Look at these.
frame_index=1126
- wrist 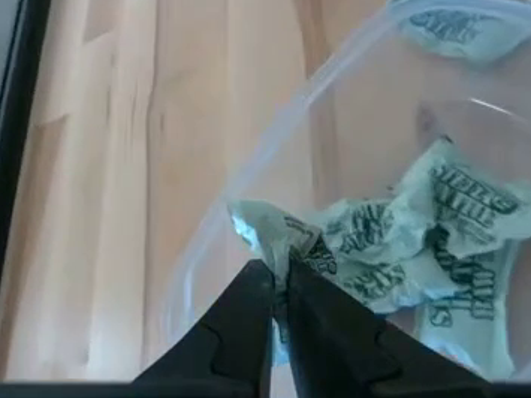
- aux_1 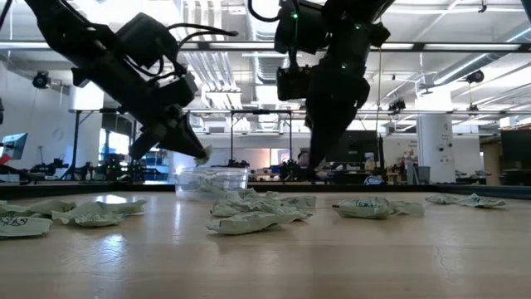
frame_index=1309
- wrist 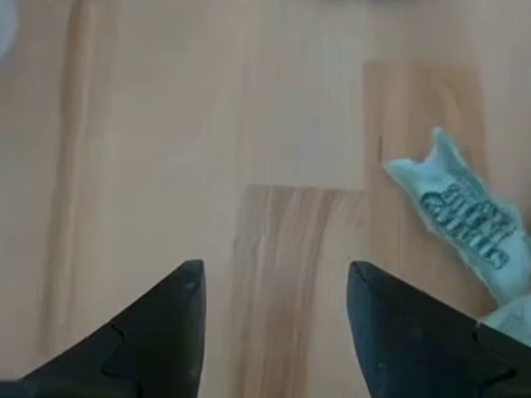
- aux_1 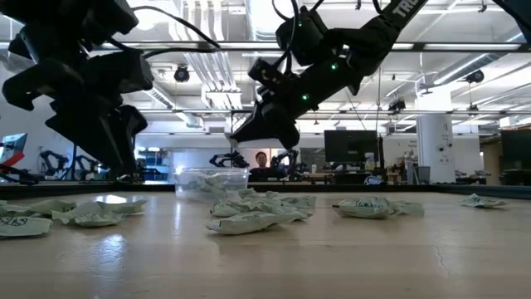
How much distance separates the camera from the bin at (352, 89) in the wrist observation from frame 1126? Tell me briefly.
20.4 centimeters from the camera.
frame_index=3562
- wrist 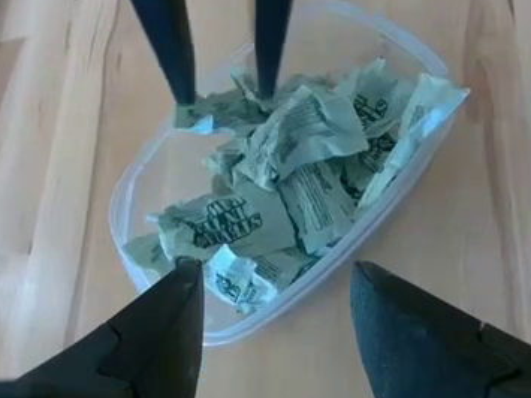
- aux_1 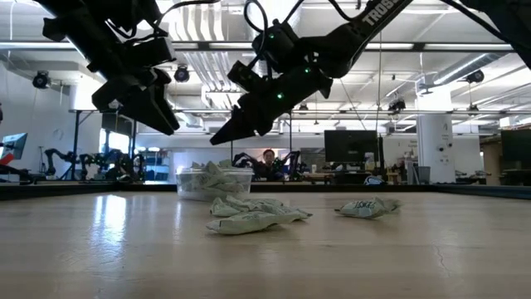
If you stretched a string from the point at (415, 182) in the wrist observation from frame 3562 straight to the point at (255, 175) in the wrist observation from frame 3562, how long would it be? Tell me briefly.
Somewhere around 7.5 centimeters.
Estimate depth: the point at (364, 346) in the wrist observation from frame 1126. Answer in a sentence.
It's about 6.8 centimeters away.
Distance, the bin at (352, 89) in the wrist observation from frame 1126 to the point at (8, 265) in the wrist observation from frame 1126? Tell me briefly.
About 24.5 centimeters.
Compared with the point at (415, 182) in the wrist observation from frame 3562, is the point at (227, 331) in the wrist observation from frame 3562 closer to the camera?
yep
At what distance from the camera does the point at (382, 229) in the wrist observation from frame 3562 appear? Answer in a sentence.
It's roughly 21.5 centimeters from the lens.
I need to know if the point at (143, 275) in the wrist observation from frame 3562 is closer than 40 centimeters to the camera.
yep
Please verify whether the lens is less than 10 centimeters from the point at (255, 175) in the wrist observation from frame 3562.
nope
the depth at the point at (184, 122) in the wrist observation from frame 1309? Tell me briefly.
Looks like 15.9 centimeters.
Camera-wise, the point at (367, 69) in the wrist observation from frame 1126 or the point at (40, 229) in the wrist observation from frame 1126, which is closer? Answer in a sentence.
The point at (367, 69) in the wrist observation from frame 1126 sits closer.
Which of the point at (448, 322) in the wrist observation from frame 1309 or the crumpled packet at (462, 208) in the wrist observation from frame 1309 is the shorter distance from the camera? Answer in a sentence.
The point at (448, 322) in the wrist observation from frame 1309 is nearer.
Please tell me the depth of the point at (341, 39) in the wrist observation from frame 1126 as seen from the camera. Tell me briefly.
21.5 centimeters.
